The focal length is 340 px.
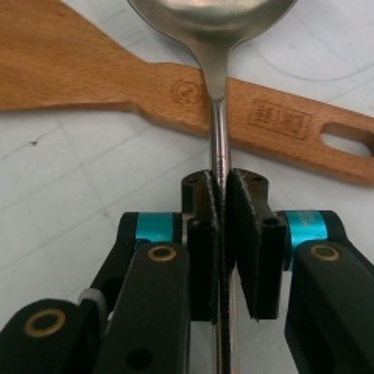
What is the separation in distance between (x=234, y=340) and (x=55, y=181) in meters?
0.081

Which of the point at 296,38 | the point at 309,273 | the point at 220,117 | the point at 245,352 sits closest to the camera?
the point at 309,273

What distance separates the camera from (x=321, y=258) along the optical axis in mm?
66

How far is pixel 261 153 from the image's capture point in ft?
0.380

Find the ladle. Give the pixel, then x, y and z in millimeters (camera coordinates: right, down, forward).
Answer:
(217, 117), at (10, -23, 114)

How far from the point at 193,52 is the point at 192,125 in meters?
0.025

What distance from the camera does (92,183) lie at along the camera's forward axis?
121 mm

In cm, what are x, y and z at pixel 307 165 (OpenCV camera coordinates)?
(4.0, -0.7, 11.2)

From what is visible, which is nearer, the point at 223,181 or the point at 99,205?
the point at 223,181

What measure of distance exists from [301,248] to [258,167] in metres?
0.053

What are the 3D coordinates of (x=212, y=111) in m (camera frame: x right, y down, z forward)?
(0.009, -0.026, 0.115)

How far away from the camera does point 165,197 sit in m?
0.117

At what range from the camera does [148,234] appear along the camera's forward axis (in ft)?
0.249

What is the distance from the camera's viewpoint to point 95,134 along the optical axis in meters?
0.128

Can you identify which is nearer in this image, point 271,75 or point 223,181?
point 223,181

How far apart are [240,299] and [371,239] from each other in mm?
49

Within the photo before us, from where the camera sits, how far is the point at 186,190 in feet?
0.290

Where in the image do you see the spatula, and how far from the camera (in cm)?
(13, 66), 13.3 cm

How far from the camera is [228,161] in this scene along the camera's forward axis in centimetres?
10.5
